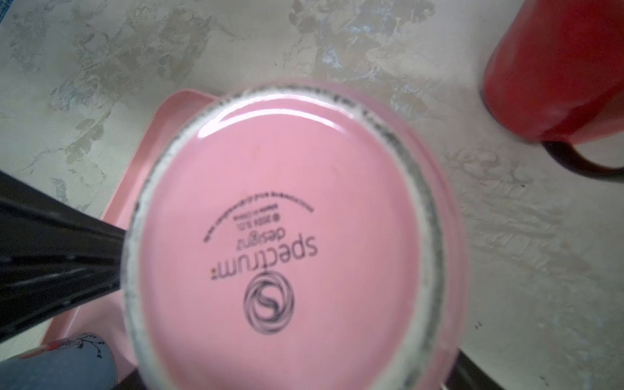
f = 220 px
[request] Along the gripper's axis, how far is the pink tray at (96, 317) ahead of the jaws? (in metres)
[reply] 0.068
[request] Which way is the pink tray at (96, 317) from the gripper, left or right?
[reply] left
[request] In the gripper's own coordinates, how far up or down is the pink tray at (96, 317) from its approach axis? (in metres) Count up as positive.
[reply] -0.095
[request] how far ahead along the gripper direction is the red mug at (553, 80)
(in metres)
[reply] 0.054
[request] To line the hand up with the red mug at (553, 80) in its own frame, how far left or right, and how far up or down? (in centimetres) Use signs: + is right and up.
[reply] (+12.0, +8.5)
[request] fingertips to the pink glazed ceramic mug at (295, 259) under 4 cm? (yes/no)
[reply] No
